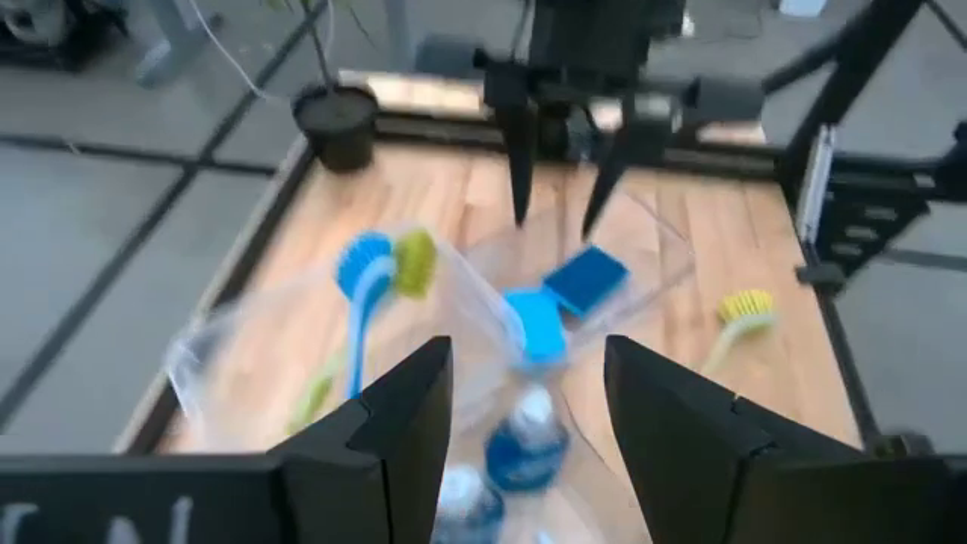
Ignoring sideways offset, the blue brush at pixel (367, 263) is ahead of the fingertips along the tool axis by 31.9 centimetres.
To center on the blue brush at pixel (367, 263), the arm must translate left.
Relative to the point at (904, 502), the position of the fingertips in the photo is higher.
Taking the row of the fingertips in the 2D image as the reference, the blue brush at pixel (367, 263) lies above it.
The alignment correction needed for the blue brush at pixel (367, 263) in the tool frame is 11.8 centimetres to the left and 8.3 centimetres down.
